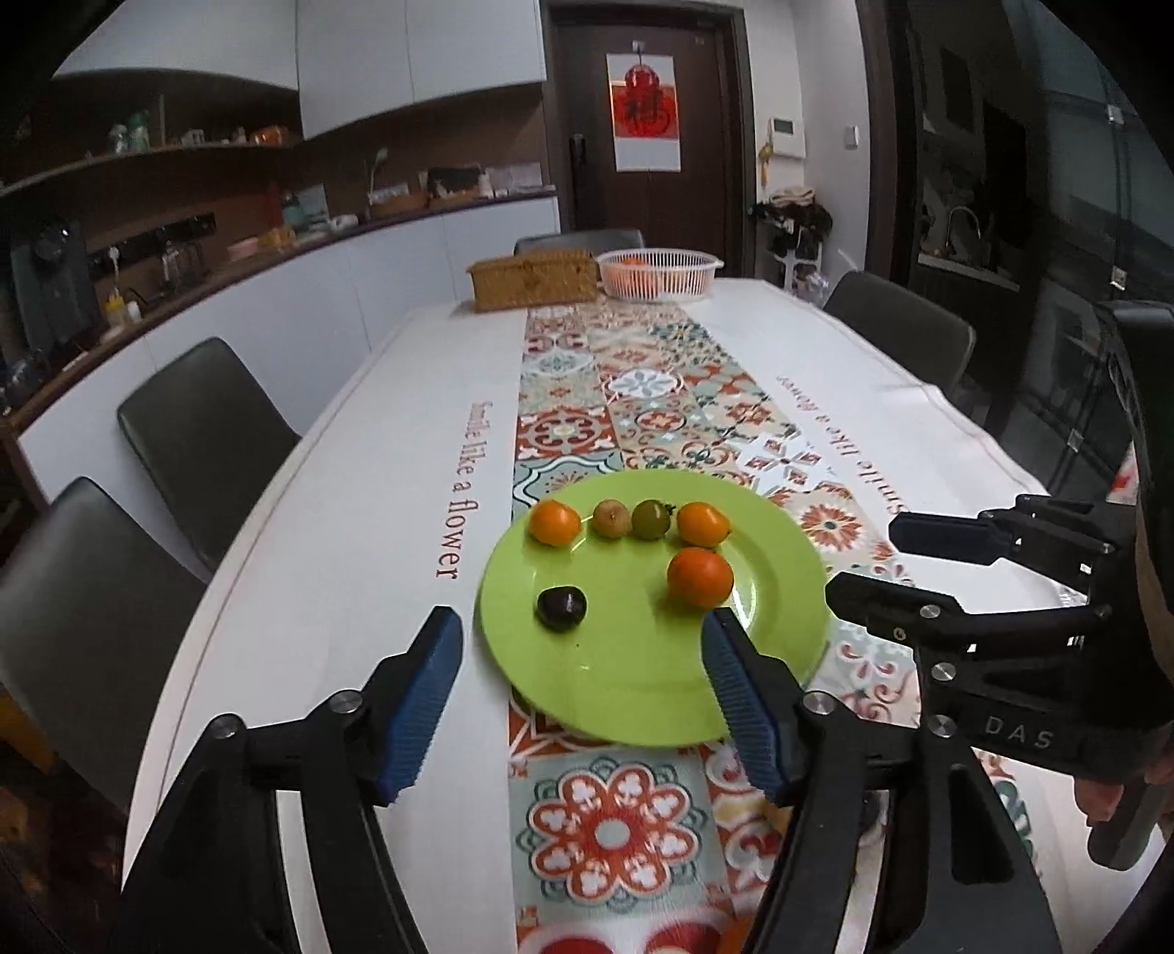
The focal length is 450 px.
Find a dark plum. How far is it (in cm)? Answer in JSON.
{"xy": [562, 607], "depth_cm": 25.4}
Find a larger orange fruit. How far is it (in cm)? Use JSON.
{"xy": [699, 577], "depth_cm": 25.1}
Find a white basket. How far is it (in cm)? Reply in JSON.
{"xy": [659, 274], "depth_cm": 79.9}
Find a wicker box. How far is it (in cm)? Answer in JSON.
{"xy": [534, 279], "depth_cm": 82.6}
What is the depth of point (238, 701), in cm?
22.5
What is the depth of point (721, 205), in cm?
190.2
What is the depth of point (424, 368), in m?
0.649
